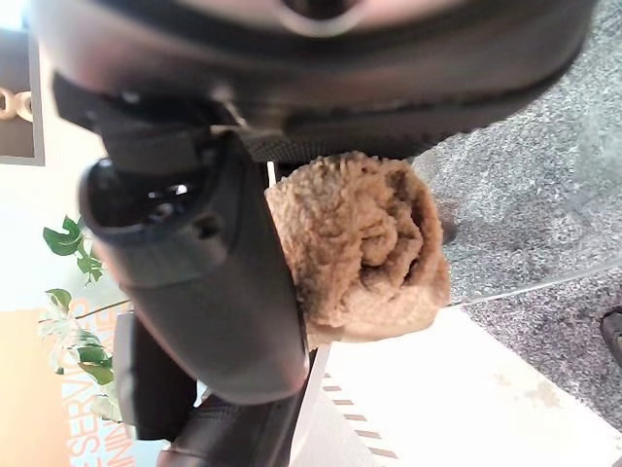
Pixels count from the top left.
Operator: Taking 2cm as the threshold, is the spot at column 147, row 51 beyond it from the camera? Reply YES or NO.
Robot: YES
Operator: Distance between the spot at column 277, row 441 and the spot at column 609, row 300 please
Report lengths in centimeters.
Robot: 50.8cm or so.
Operator: whats closer to the camera the spot at column 609, row 300 or the spot at column 535, row 381
Robot: The spot at column 609, row 300 is the nearer one.
Operator: How far is the spot at column 527, row 229 from me, looking through this camera? Report lengths in centimeters.
Robot: It's roughly 48.1cm from the lens.
Operator: Let me know the depth of the spot at column 496, row 265. Report lengths in centimeters.
Robot: That's 51.7cm.
Operator: For this image, is the camera closer to the spot at column 277, row 441 or not, when compared with the spot at column 364, row 156? Reply YES or NO.
Robot: NO
Operator: What's the 3D distance the spot at column 527, row 229 to the spot at column 147, row 51? Report lengths in centimeters.
Robot: It comes to 58.0cm.
